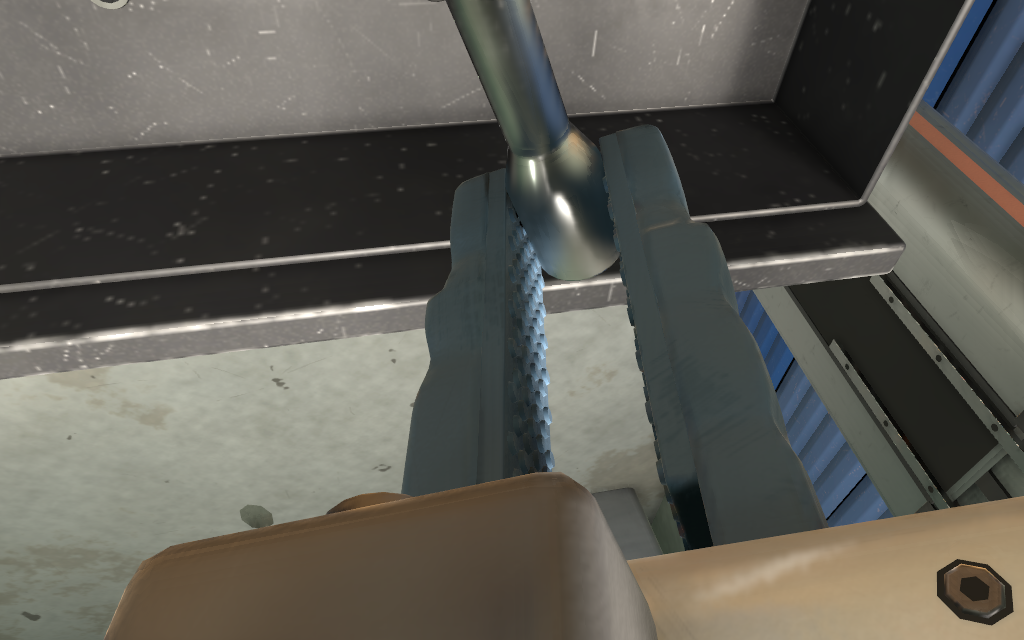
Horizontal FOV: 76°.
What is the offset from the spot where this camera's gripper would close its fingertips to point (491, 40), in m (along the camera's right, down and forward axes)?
(-0.006, -0.017, -0.042)

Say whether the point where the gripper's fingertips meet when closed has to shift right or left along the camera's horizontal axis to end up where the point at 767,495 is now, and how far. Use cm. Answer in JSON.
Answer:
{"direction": "right", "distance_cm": 2.2}

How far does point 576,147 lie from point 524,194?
0.039 ft

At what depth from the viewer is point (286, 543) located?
4.0 cm

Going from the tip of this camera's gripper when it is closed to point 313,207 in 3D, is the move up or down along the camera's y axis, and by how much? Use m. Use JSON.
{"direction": "up", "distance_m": 0.024}

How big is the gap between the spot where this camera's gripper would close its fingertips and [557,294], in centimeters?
12.3

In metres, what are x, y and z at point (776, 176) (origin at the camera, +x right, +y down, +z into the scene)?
(0.120, -0.065, 0.300)

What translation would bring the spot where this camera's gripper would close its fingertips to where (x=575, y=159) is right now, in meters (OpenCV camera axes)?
(0.008, -0.004, -0.024)

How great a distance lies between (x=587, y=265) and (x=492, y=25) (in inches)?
1.94

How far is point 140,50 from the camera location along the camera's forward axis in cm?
26.7

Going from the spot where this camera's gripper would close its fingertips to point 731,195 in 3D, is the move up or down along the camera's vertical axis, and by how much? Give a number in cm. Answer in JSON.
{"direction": "up", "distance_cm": 3.2}

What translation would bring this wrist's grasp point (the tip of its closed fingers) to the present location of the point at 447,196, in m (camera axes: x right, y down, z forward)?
(-0.031, -0.030, 0.146)

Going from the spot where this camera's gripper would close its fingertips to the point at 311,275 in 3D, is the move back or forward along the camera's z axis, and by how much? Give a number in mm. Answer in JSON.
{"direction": "forward", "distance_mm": 116}

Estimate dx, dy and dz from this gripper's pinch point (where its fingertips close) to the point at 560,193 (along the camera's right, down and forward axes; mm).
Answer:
(5, 1, -23)

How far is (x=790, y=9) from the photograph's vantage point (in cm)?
30.9

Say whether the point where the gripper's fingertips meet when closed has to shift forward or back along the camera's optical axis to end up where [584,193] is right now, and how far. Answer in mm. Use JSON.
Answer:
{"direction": "back", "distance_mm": 21}

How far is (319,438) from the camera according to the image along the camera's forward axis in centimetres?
177.1

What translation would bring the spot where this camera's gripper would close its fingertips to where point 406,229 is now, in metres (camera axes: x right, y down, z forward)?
(-0.046, -0.014, 0.130)

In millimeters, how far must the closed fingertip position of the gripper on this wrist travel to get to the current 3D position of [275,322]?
138
